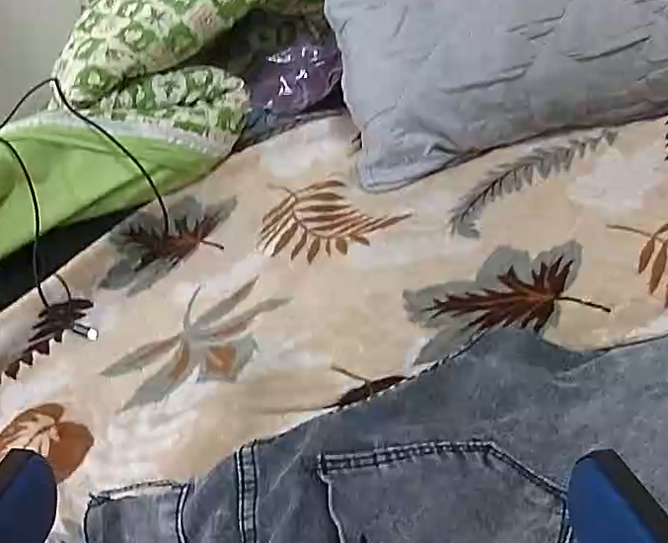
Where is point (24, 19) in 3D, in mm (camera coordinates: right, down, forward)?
(-604, -501, 1008)

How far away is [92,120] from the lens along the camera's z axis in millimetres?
632

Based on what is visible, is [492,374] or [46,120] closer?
[492,374]

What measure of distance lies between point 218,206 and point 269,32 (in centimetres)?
30.5

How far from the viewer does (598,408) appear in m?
0.331

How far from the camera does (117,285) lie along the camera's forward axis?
0.625 metres

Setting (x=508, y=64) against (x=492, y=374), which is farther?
(x=508, y=64)

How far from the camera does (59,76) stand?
675 mm

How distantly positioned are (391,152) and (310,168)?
0.356 ft

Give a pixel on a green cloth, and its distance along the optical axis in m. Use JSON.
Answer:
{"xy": [36, 184], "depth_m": 0.618}

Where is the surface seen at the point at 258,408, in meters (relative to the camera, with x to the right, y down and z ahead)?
(-0.053, 0.096, 0.416)

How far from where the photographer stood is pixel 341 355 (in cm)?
44.9

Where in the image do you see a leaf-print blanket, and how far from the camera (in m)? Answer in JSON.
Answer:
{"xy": [410, 233], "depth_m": 0.555}

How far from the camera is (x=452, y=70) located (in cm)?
58.6

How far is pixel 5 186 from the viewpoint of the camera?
614 mm

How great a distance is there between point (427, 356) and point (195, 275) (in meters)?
0.272

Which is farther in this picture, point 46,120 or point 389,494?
point 46,120

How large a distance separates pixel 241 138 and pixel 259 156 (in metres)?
0.044

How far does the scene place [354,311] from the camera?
489 millimetres

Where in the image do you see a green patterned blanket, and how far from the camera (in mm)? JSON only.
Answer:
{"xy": [174, 16], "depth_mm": 666}
